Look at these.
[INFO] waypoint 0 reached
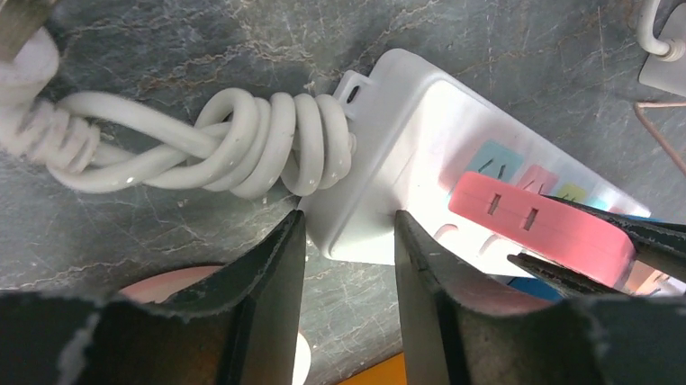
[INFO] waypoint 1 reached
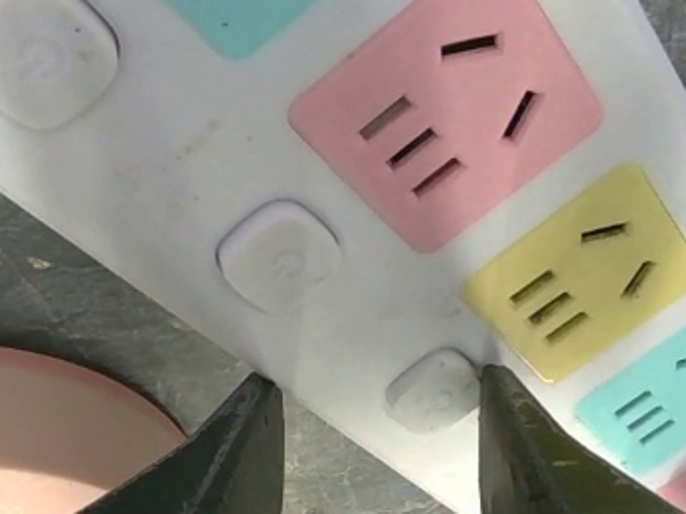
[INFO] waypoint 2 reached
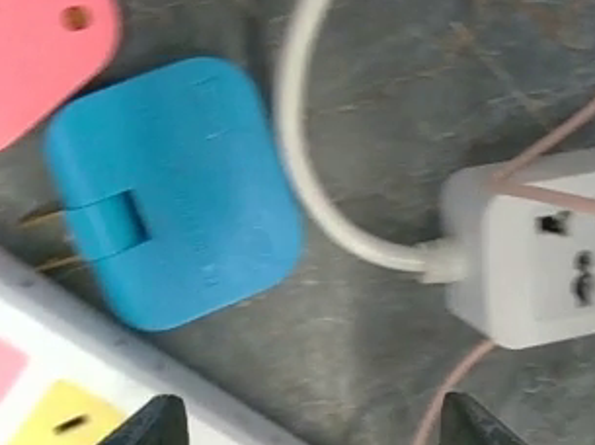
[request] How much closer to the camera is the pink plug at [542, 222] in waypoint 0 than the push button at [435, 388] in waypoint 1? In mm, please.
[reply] 28 millimeters
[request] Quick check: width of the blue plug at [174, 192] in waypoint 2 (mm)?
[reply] 58 millimeters
